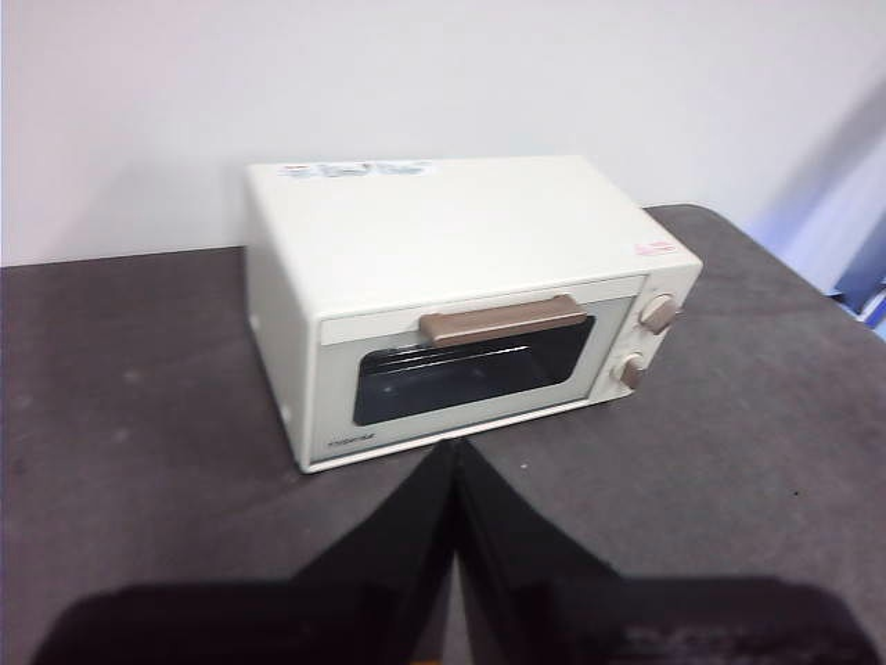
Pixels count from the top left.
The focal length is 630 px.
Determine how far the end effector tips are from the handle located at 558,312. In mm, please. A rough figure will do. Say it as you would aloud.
Three hundred seventy-eight millimetres.
